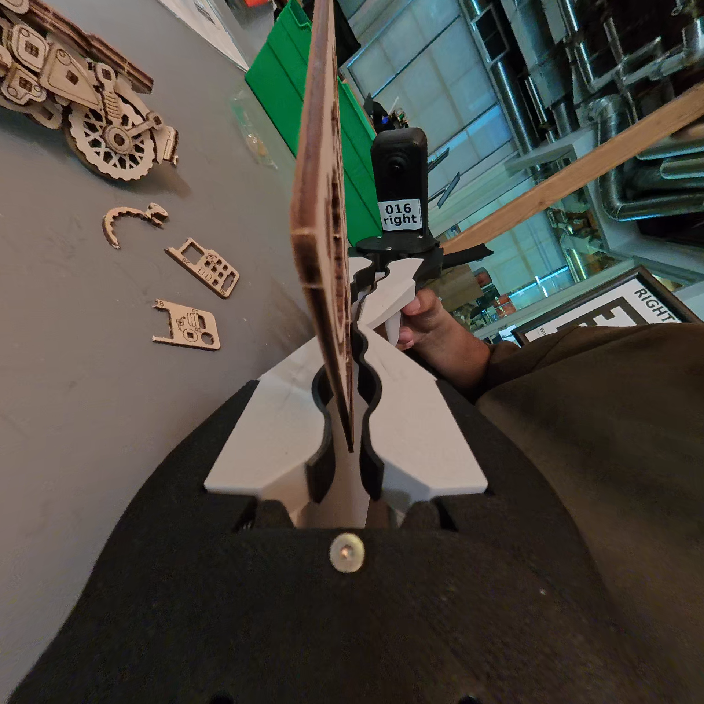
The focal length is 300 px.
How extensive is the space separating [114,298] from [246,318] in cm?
7.0

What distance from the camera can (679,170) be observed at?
2161 mm

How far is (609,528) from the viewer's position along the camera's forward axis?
7.06 inches

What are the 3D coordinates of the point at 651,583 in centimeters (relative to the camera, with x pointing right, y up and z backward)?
(15.4, -11.9, -15.2)

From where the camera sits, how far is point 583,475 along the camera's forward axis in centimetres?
21.1

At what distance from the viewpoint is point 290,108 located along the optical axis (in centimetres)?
39.1

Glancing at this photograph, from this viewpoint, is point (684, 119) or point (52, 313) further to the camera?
point (684, 119)

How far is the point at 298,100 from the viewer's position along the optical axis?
38.4 centimetres

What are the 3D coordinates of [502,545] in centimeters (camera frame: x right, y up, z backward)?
(2.8, -3.6, -5.5)

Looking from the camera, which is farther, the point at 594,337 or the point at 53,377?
the point at 594,337

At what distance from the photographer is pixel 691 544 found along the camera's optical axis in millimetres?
159

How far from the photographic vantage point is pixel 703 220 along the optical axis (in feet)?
8.85

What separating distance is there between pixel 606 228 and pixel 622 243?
258 mm

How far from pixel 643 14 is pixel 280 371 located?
457.3 cm

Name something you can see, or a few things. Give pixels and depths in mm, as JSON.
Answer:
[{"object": "grey table", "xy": [76, 419], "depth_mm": 95}, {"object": "thin laser-cut wooden sheet", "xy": [323, 228], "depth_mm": 52}, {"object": "green bin", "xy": [289, 84], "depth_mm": 378}, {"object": "partly built wooden motorcycle model", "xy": [76, 95], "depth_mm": 117}]

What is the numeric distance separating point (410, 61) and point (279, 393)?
22.547 feet

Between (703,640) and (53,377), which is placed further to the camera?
(703,640)

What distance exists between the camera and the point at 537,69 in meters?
3.67
